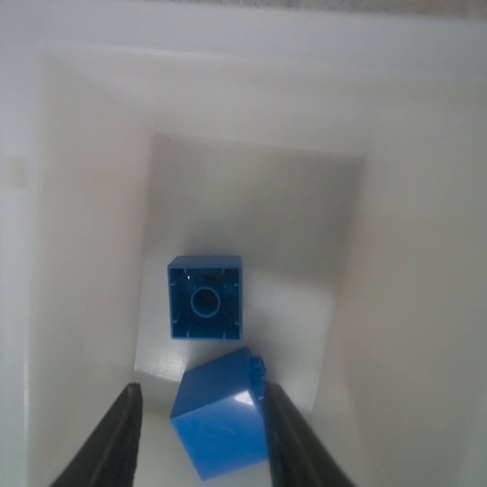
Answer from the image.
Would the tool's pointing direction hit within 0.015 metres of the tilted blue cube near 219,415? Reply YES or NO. NO
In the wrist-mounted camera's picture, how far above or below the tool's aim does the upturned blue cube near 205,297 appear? Up 0.012 metres
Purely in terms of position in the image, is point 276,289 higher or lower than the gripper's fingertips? Higher
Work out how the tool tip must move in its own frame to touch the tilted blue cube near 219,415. Right 0.008 metres, down 0.025 metres, forward 0.010 metres
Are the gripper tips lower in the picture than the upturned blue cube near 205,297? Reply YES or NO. YES
